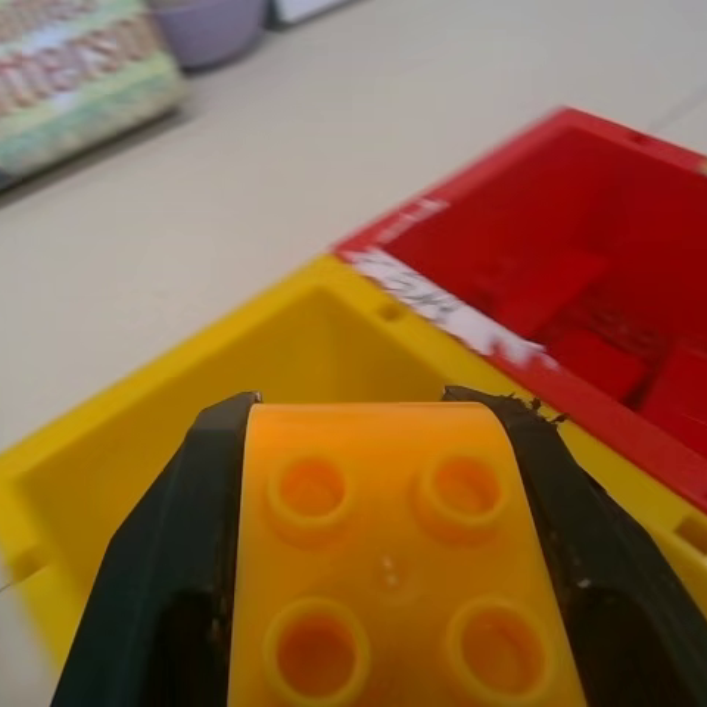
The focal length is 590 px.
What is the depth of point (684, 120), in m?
0.36
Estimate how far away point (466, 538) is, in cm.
6.5
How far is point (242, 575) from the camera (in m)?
0.06
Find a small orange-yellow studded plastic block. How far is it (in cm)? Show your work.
Location: (395, 588)
Endpoints: (239, 554), (541, 554)
Size in pixels = 541 - 239 = 302 px
Real size ≈ 3.4 cm
Distance from the camera = focal length * real size / size in pixels = 590 * 3.4 / 302 = 6.6 cm
